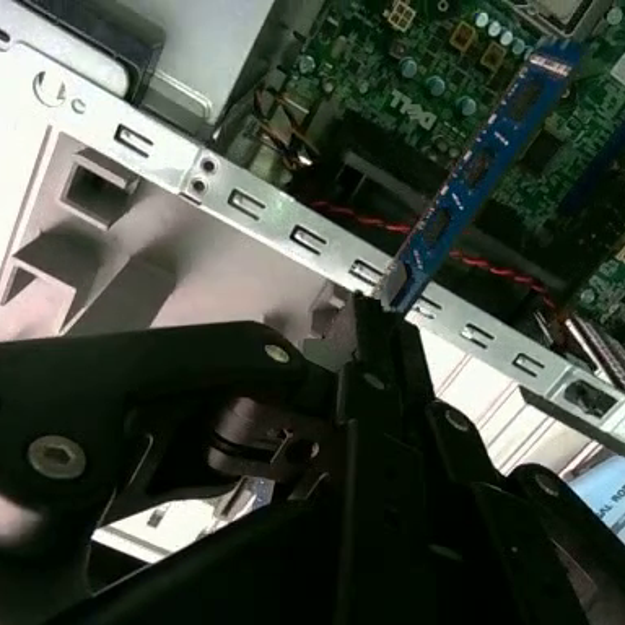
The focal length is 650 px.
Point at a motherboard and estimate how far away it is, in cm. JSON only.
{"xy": [495, 67], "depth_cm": 31.1}
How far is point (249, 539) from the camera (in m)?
0.080
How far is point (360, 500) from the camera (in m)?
0.086
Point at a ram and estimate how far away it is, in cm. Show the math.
Position in the image: (482, 160)
Edge pixels: (388, 308), (567, 42)
Size in pixels = √((567 - 388)² + (308 - 42)²) = 321 px
Actual size ≈ 7.1 cm
Depth = focal length × actual size / size in pixels = 650 × 7.1 / 321 = 14.4 cm
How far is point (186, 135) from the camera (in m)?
0.193
